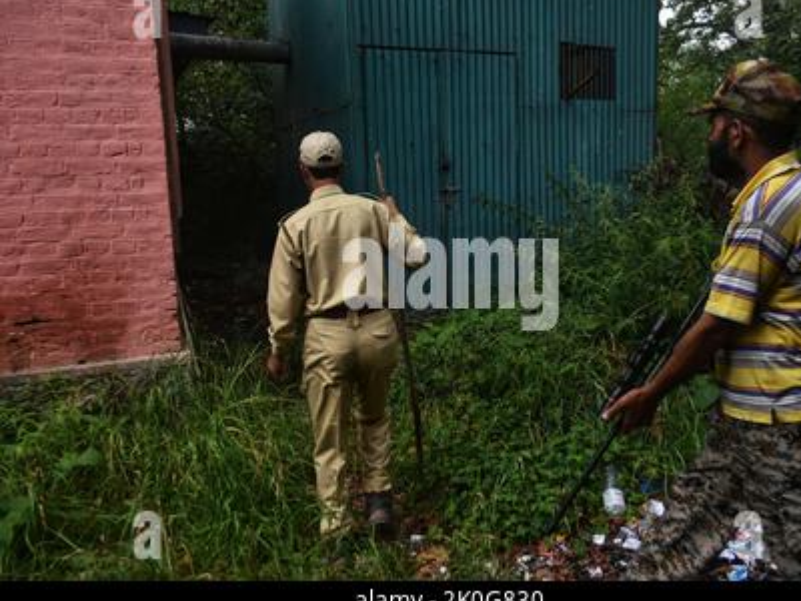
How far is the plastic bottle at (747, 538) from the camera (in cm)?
308.3
